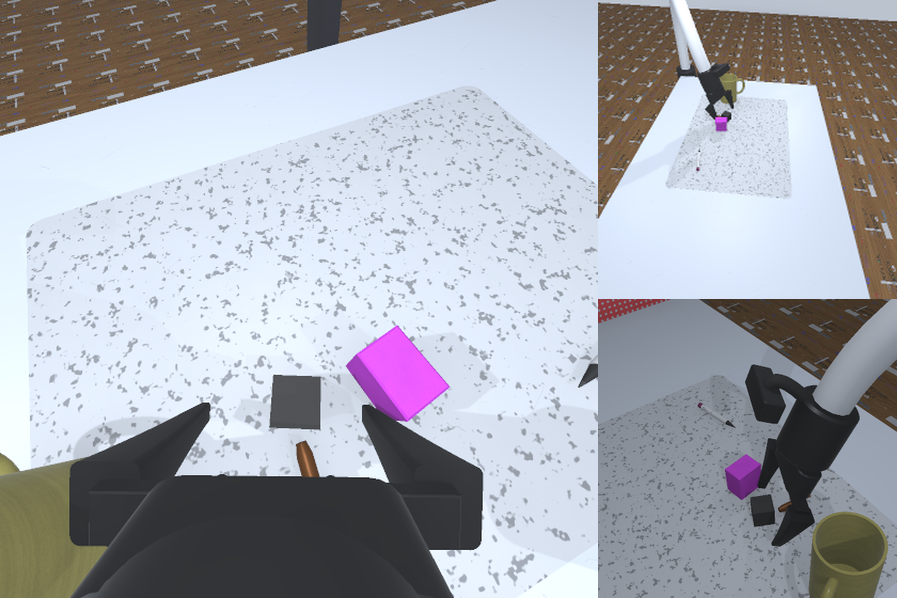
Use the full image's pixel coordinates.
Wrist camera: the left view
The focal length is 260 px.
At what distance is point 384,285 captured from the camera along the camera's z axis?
20.1cm

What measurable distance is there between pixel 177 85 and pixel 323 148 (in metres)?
2.086

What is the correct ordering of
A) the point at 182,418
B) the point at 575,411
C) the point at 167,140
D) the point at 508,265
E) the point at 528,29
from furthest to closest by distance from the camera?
the point at 528,29 > the point at 167,140 > the point at 508,265 > the point at 575,411 > the point at 182,418

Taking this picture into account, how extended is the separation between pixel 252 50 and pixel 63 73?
4.329 ft

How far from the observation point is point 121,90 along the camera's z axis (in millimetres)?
1705

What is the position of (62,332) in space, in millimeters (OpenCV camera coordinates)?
(-174, 25, 191)

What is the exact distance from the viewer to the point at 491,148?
0.846ft

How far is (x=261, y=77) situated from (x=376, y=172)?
7.94 inches

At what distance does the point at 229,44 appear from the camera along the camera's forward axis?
190.4 centimetres

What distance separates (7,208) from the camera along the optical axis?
24.0 centimetres

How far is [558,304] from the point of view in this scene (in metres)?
0.192

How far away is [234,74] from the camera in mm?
319

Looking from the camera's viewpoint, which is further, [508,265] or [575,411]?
[508,265]

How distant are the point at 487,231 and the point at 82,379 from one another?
0.330 metres

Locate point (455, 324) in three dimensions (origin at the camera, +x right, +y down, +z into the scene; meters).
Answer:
(0.113, 0.018, 0.188)

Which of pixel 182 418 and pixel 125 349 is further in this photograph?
pixel 125 349

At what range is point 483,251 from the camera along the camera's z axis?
0.211 m
